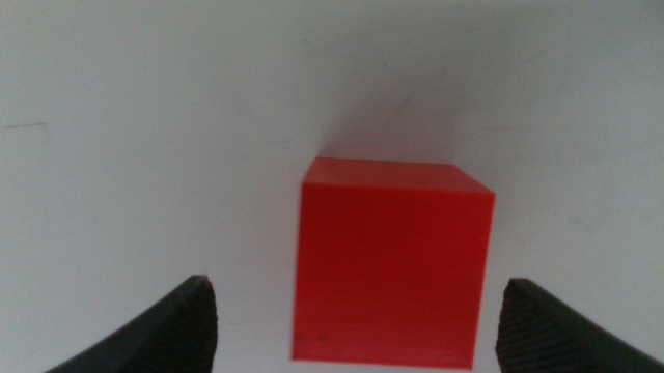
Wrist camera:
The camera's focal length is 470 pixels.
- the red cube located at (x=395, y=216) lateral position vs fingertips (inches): right: 0.4
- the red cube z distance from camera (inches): 4.9
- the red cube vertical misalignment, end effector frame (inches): up: 0.8
